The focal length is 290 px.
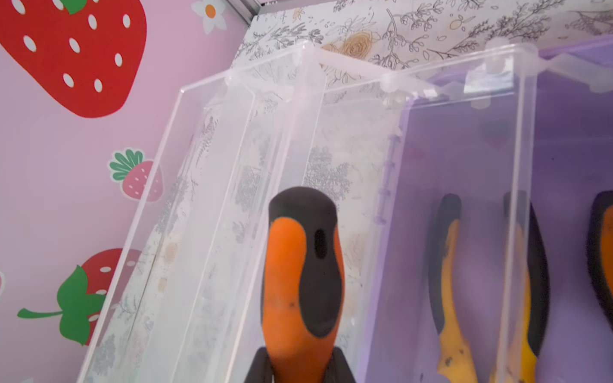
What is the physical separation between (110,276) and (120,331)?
0.116 meters

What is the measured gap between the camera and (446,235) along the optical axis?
0.192 meters

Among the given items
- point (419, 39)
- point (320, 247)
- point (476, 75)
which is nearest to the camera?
point (320, 247)

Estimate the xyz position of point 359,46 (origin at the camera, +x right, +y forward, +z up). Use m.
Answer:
(0.056, 0.311, 0.143)

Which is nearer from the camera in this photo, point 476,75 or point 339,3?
point 476,75

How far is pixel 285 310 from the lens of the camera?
76mm

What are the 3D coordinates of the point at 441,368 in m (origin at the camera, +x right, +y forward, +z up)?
(0.074, 0.158, -0.092)

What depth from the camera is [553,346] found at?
0.491ft

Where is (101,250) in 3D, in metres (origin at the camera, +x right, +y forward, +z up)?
(-0.329, 0.455, -0.089)

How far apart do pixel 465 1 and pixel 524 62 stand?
0.563 ft

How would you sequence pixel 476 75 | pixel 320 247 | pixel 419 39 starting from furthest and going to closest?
1. pixel 419 39
2. pixel 476 75
3. pixel 320 247

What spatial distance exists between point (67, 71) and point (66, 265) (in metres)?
0.260

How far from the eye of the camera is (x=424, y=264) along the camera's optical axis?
19.6cm

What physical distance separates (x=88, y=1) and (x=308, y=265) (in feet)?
1.570

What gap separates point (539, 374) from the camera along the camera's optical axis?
149 mm

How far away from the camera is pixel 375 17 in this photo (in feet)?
1.021

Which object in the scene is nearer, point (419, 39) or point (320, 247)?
point (320, 247)

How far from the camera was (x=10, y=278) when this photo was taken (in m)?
0.382

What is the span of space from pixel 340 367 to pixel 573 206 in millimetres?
171

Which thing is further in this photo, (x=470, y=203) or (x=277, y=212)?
(x=470, y=203)

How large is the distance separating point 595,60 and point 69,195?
0.545 metres

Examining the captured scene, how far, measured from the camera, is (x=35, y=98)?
0.360m

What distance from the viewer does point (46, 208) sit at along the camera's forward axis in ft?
1.289
